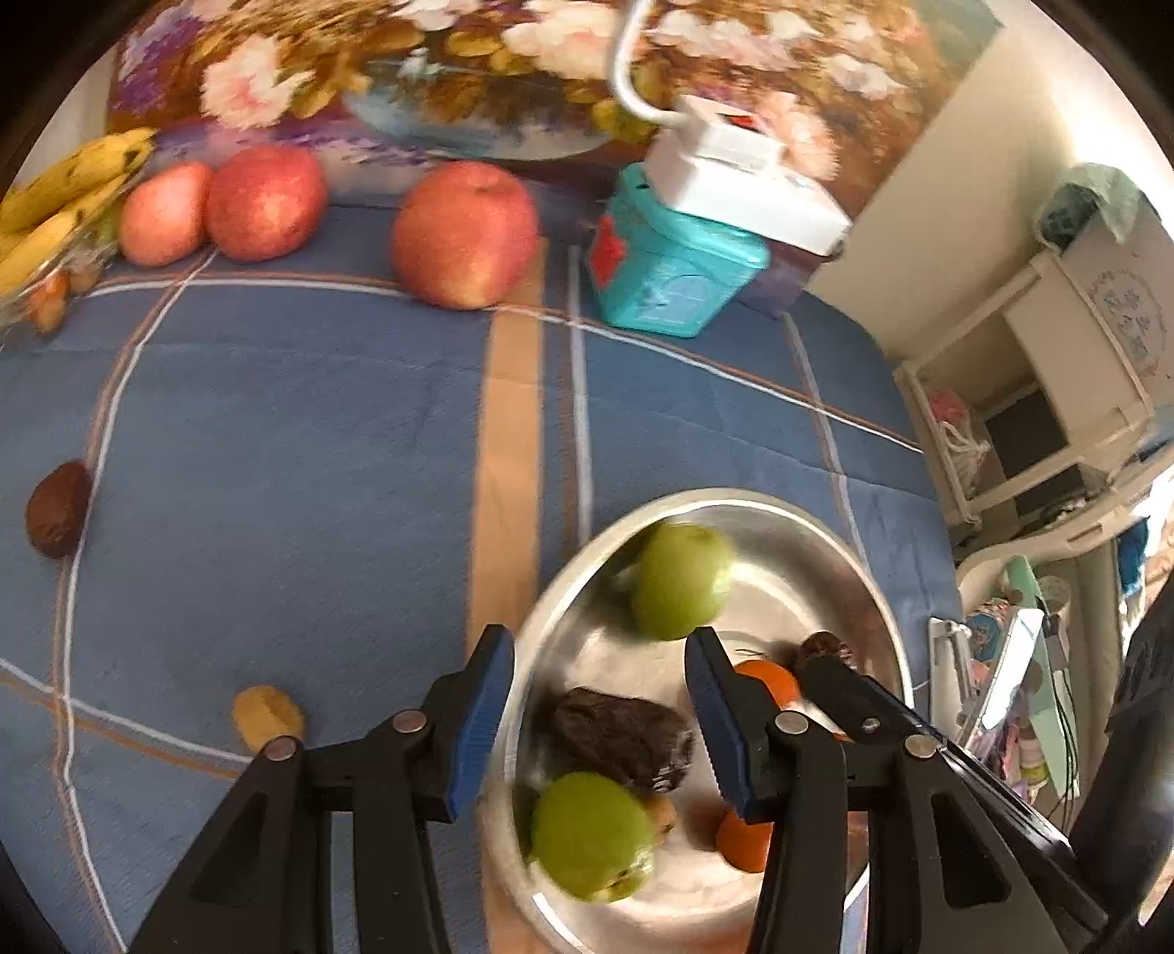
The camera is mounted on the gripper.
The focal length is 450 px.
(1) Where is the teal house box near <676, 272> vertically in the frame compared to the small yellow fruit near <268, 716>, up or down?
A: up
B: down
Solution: A
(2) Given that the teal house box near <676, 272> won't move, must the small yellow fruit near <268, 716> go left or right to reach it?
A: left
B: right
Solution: B
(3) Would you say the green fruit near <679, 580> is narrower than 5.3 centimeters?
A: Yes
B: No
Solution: A
